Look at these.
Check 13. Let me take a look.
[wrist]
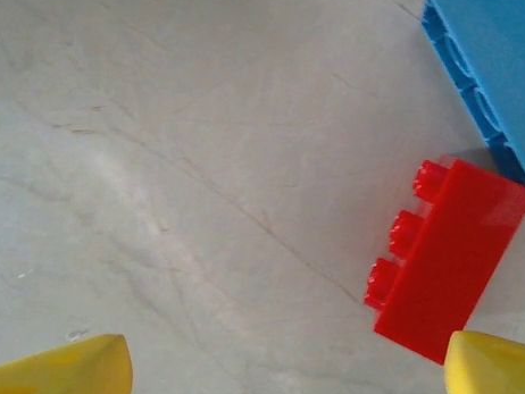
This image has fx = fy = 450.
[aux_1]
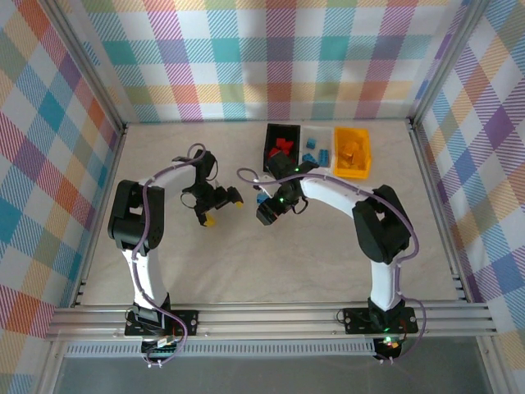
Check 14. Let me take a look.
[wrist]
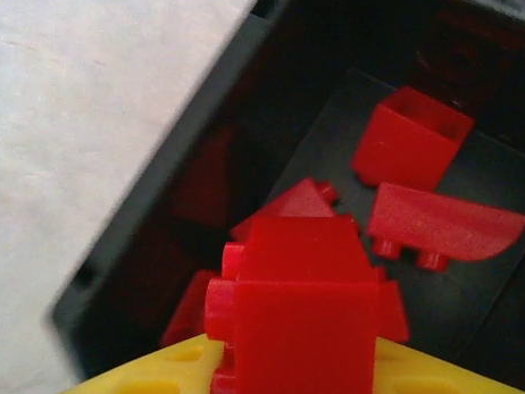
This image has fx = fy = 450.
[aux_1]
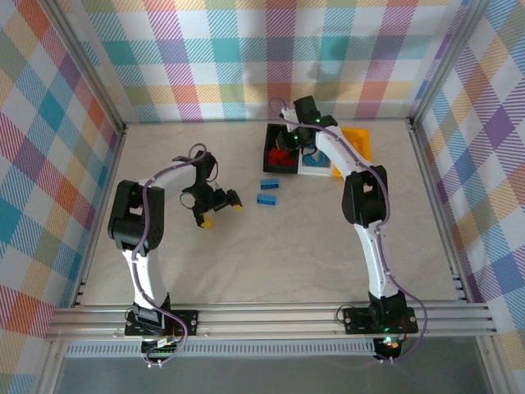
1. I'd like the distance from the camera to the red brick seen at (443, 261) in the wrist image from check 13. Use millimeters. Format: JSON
{"answer_mm": 105}
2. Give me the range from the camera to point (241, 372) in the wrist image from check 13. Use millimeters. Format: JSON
{"answer_mm": 159}
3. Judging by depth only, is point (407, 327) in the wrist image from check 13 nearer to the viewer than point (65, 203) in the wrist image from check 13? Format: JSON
{"answer": true}
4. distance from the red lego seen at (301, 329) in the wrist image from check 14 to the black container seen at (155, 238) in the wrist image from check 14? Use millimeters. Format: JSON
{"answer_mm": 92}
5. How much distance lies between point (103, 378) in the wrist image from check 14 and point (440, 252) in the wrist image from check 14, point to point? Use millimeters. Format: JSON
{"answer_mm": 113}
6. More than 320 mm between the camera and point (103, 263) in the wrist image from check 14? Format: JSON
{"answer": false}
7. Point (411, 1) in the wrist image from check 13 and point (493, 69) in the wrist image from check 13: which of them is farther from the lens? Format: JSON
{"answer": "point (411, 1) in the wrist image from check 13"}
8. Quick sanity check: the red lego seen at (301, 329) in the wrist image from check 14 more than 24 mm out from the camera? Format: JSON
{"answer": true}
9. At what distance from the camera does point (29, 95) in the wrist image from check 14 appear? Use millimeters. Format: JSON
{"answer_mm": 239}
